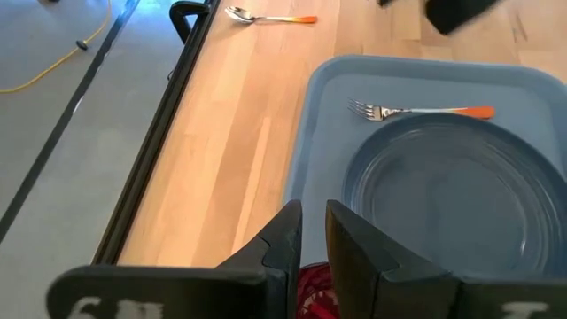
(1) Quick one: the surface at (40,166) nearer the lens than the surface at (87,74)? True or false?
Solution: True.
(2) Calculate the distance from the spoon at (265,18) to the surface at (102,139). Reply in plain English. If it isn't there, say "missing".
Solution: Close to 1364mm.
